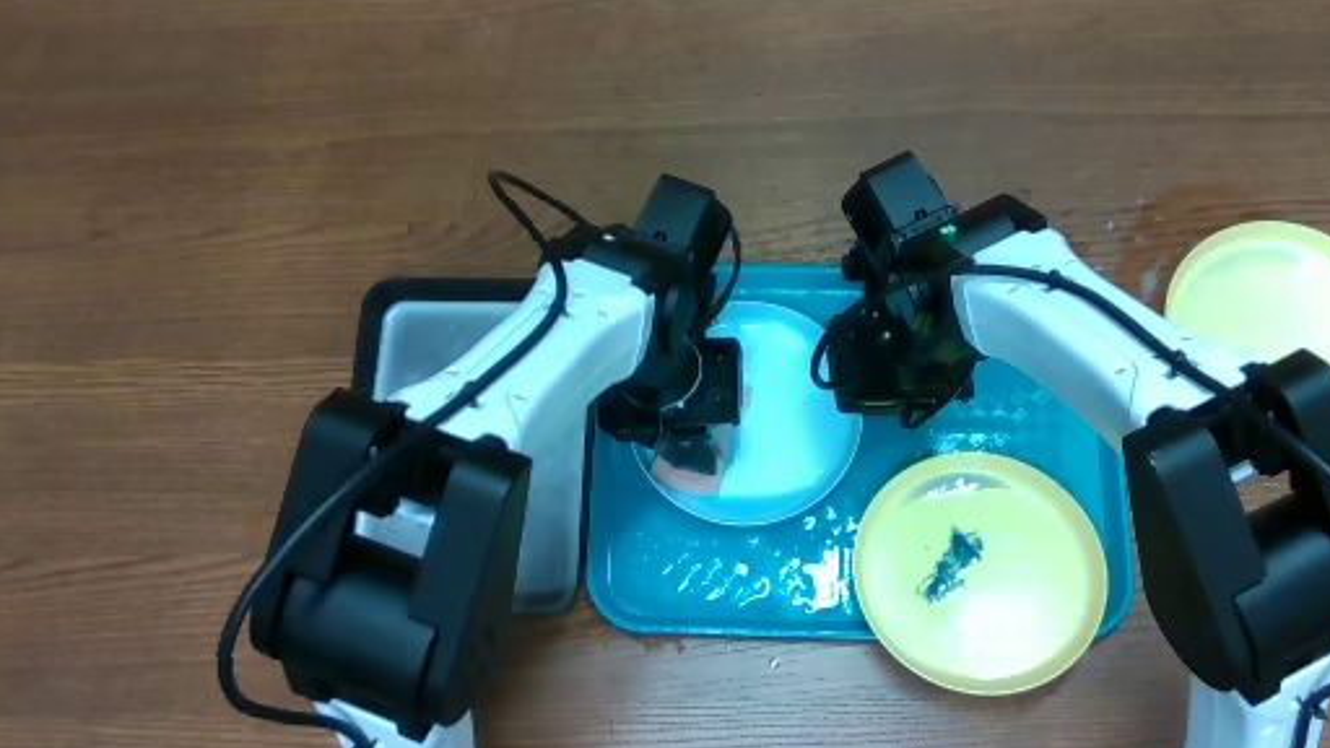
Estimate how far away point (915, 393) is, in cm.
82.5
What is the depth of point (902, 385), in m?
0.815
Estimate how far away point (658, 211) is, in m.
0.742
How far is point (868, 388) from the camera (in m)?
0.822
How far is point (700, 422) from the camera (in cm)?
81.5
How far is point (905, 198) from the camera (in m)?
0.742
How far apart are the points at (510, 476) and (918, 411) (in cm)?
43.1
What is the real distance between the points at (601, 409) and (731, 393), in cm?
9.4
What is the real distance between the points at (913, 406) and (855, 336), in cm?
6.3
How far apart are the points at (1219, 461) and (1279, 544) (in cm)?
5.4
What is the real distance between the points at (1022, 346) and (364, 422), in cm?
33.1
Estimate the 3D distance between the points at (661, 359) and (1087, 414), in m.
0.276
